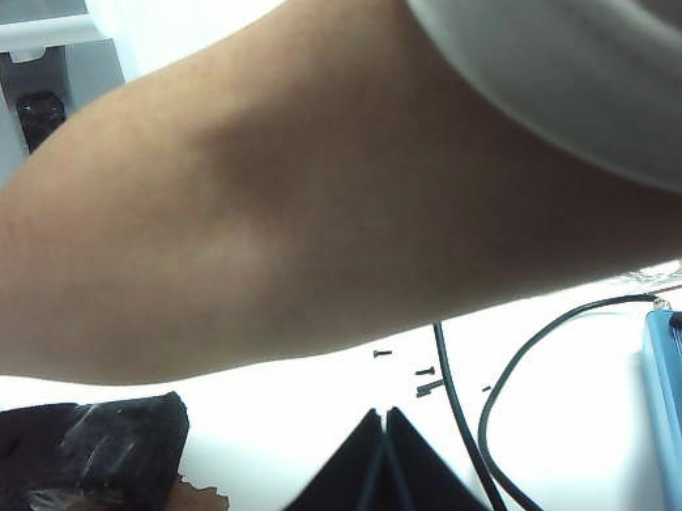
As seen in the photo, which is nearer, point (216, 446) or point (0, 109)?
point (216, 446)

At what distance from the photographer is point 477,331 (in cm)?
39.1

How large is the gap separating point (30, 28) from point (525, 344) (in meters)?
0.35

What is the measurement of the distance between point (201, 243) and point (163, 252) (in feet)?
0.04

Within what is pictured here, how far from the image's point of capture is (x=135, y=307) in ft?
0.50

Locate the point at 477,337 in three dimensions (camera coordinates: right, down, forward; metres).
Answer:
(0.090, 0.054, 0.386)

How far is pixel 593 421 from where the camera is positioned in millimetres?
310

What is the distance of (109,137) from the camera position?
0.486 ft

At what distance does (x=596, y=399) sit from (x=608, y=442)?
0.101 feet

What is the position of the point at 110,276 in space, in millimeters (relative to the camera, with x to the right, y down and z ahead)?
(-57, 5, 152)

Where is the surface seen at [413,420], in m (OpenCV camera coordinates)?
(0.040, 0.091, 0.324)

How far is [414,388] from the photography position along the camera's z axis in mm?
351

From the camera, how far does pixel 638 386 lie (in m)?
0.33

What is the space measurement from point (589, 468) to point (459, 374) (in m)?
0.09

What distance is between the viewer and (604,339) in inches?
14.31

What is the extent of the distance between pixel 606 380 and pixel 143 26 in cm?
35.8

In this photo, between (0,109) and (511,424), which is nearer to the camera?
(511,424)

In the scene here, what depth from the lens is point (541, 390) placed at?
0.33 m

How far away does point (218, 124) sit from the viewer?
133 millimetres

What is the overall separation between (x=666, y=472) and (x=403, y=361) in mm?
166
